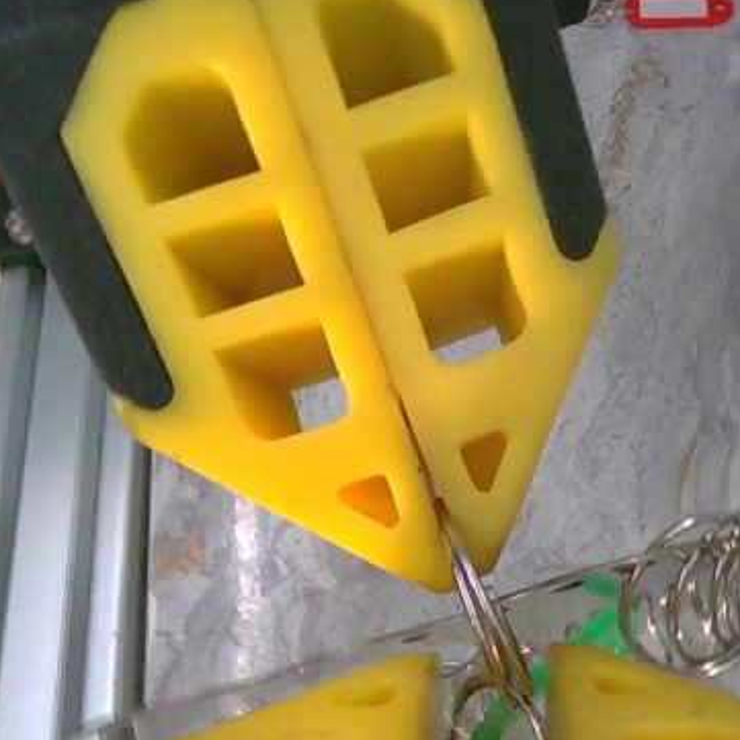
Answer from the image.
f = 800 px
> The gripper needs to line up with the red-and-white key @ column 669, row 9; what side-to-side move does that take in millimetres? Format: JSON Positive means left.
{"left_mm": -83}
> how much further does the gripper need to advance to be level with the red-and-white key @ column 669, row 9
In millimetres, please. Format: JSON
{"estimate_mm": 330}
